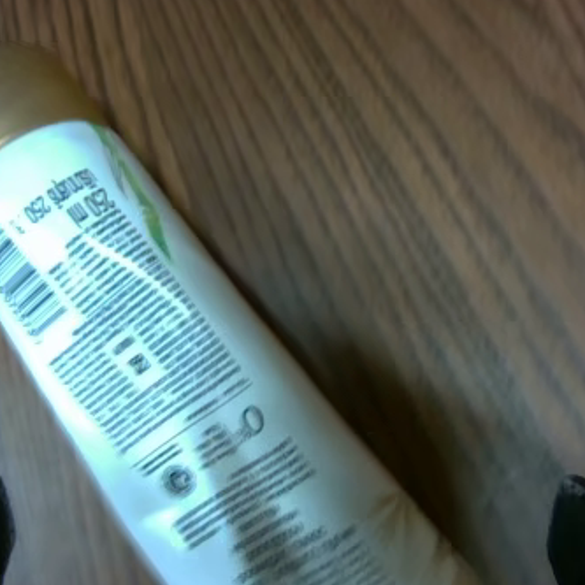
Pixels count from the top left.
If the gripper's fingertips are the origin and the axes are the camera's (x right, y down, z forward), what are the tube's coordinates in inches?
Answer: 0.0, 0.6, 1.2
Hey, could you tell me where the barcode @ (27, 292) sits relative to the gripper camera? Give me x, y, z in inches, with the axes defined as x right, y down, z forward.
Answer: -2.3, 0.0, 5.1
